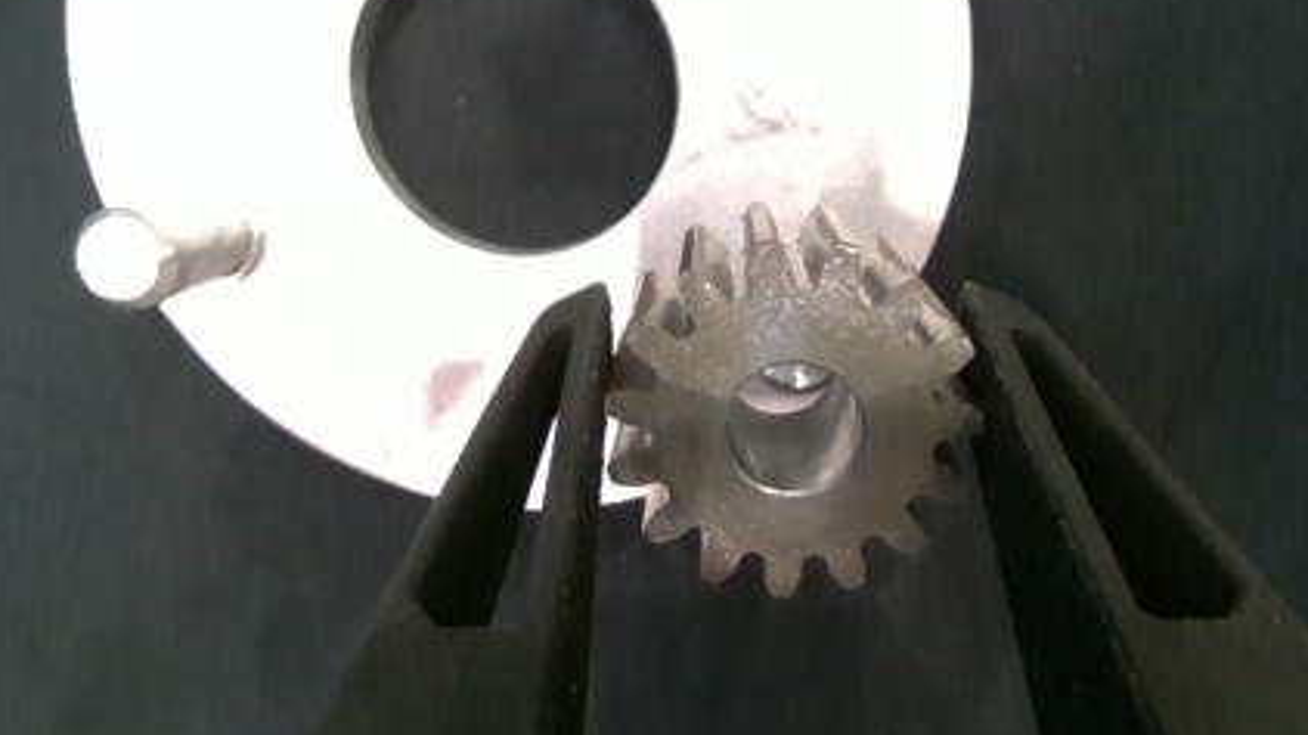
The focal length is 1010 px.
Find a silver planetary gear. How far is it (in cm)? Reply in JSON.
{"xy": [791, 426], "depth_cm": 11.9}
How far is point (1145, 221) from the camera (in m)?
0.161
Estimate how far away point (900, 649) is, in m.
0.186
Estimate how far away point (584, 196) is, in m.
0.164
